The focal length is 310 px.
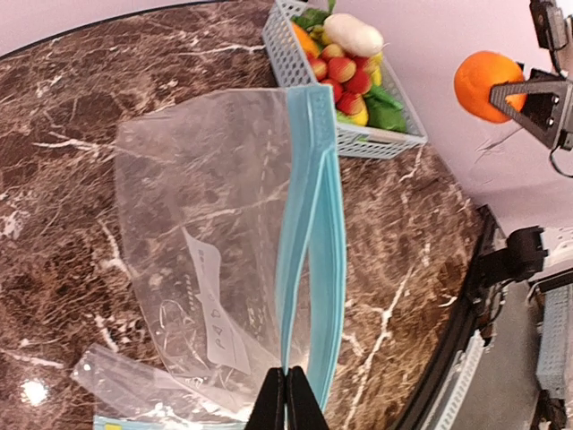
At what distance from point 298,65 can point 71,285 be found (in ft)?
1.25

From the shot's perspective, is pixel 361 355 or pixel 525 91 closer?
pixel 525 91

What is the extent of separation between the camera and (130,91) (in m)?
0.33

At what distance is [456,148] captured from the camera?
652 millimetres

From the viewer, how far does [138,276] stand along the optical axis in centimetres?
26.3

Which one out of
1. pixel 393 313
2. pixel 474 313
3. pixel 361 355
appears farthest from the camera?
pixel 474 313

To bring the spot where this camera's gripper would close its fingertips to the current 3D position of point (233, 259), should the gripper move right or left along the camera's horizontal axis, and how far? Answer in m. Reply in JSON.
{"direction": "left", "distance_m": 0.044}

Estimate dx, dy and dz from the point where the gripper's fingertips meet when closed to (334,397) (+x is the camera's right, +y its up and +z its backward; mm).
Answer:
(61, -151, -211)

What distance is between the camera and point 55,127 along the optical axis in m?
0.27

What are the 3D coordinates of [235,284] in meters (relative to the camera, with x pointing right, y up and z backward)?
(-0.039, -0.061, -0.268)

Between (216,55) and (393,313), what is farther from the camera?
(216,55)

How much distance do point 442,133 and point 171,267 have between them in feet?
2.23

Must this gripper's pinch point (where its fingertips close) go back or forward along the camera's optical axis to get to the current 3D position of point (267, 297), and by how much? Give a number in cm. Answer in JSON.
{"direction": "forward", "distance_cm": 18.0}

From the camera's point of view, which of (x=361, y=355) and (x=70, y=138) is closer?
(x=70, y=138)

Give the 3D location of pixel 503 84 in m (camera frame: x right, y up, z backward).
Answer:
(0.192, 0.112, -0.197)

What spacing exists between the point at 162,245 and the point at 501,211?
2.528 ft

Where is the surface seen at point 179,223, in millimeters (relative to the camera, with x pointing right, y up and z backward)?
(-91, -7, -271)

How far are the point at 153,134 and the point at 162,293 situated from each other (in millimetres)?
166

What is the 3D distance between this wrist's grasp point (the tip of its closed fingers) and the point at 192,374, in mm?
181

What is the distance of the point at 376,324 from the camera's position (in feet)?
1.20

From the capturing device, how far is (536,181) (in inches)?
21.14

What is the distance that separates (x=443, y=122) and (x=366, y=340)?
55.6 cm

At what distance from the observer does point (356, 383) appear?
32.2 cm

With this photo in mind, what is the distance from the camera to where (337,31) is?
1.286 feet

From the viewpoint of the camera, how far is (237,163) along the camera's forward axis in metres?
0.31

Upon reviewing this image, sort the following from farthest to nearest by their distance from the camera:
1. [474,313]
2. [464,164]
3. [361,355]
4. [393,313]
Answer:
[464,164]
[474,313]
[393,313]
[361,355]

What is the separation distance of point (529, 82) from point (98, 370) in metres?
0.45
